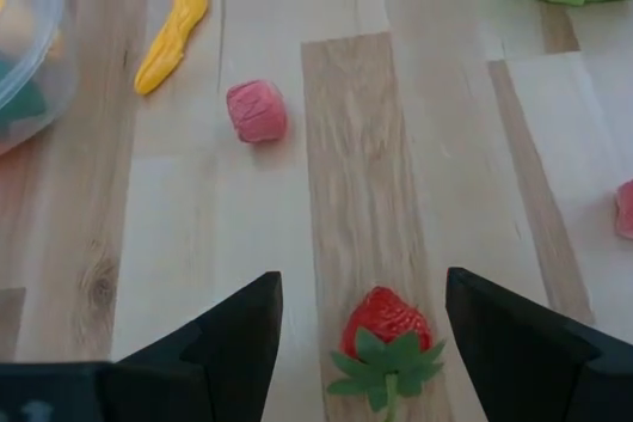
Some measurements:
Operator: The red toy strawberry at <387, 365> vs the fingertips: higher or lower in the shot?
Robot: lower
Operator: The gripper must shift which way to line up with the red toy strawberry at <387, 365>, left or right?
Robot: right
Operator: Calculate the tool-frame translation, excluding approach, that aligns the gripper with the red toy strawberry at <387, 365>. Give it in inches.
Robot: right 0.4in, down 1.3in
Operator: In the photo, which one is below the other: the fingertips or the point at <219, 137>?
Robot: the fingertips
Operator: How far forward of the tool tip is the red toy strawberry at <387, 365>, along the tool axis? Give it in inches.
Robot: 0.3in
